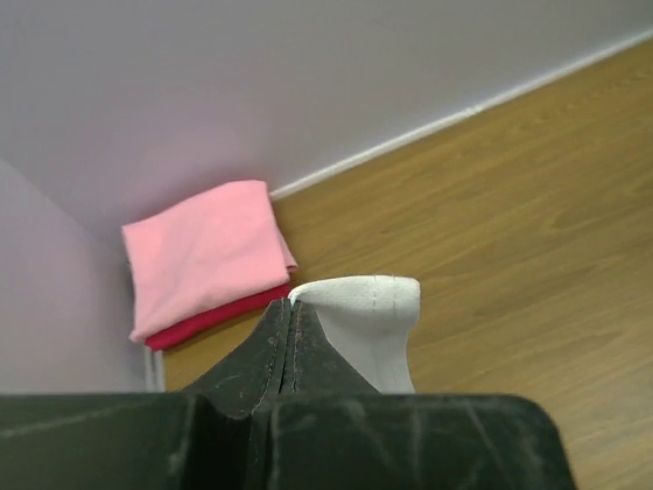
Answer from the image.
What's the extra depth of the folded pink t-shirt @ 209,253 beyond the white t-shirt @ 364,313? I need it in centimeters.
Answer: 44.5
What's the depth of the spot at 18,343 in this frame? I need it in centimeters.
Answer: 44.8
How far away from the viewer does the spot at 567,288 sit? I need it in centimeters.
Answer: 53.6
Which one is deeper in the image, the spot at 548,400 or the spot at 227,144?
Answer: spot at 227,144
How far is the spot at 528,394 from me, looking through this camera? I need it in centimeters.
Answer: 48.2
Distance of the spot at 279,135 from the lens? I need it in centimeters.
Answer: 67.0
